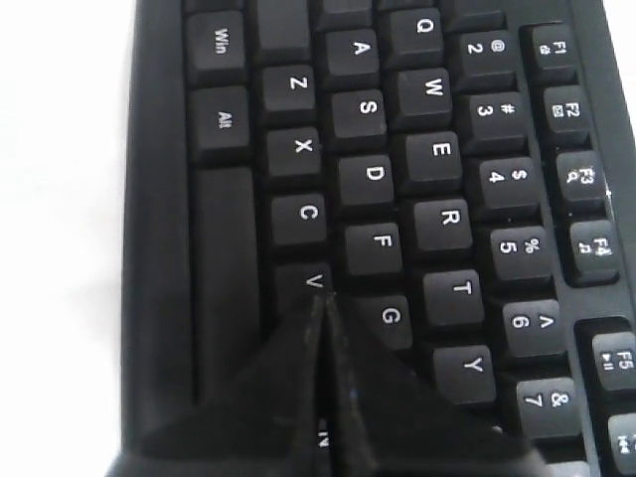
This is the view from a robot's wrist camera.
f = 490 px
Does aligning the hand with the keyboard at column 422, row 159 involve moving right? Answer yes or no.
yes

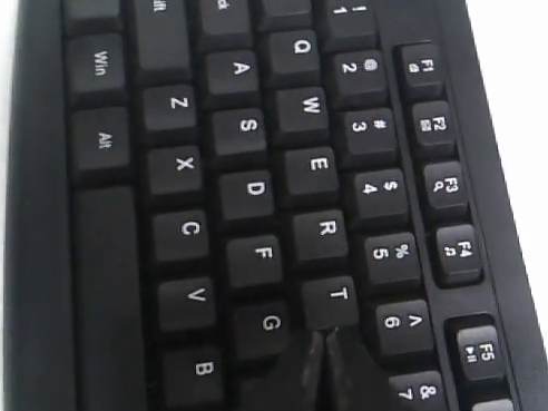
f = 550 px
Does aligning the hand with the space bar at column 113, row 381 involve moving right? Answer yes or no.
no

